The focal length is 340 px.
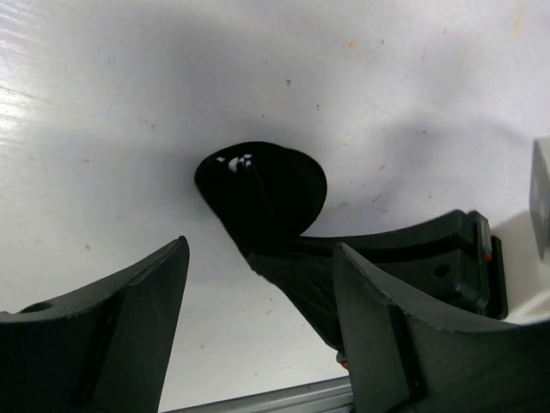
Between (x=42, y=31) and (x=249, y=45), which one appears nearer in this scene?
(x=42, y=31)

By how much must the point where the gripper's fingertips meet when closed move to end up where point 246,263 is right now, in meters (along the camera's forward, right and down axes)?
(0.091, -0.014, 0.022)

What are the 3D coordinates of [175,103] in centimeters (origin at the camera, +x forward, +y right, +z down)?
(16.7, -4.9, -5.2)

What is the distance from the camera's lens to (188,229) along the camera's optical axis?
0.676 ft

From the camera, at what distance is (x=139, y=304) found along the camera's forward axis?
9.5 centimetres

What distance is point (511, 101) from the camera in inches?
10.90

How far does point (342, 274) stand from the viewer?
131mm

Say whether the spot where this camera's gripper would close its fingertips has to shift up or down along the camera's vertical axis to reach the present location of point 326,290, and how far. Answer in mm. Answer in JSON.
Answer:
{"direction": "down", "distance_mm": 30}

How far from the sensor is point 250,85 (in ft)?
0.586

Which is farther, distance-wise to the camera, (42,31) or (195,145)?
(195,145)

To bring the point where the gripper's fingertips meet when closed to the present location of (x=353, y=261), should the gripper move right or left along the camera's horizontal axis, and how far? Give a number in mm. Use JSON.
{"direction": "right", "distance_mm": 34}

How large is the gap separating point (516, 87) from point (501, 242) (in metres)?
0.175

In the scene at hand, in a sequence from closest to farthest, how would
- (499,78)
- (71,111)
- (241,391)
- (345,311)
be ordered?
(345,311)
(71,111)
(499,78)
(241,391)

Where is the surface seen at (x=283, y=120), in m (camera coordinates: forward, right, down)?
(0.197, 0.006, -0.052)

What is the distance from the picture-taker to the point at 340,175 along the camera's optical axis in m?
0.237

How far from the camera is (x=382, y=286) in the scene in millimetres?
93

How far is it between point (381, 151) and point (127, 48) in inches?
6.85

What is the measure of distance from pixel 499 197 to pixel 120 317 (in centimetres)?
37.9

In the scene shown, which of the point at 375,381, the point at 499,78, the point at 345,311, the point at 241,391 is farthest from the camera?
the point at 241,391

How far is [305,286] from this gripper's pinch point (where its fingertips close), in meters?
0.068

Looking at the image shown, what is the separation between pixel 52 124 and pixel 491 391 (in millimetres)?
177

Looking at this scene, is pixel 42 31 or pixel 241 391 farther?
pixel 241 391

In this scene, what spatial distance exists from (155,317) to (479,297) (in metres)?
0.129

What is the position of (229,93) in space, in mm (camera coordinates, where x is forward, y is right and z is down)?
(176, -23, -60)

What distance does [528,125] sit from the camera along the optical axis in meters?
0.304

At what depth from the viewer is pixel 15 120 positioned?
14.3cm

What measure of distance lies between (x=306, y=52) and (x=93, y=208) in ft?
0.463
